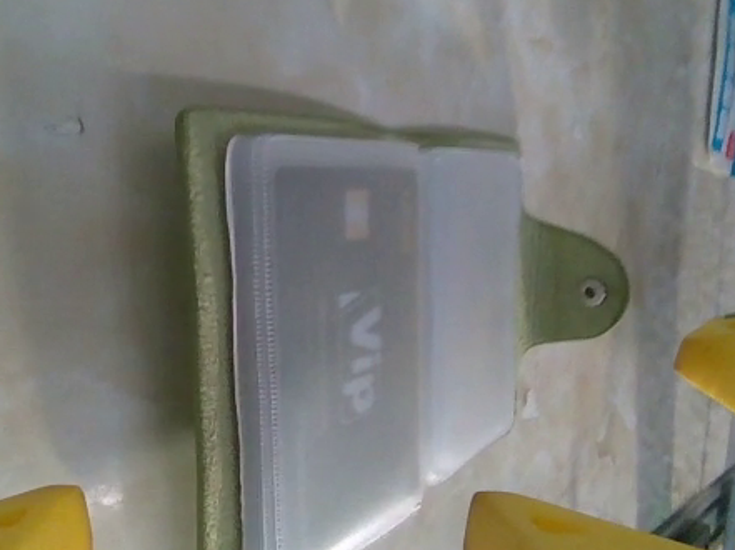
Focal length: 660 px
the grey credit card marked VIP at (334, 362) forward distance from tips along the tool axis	0.054 m
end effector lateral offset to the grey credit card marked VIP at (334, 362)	0.012 m right
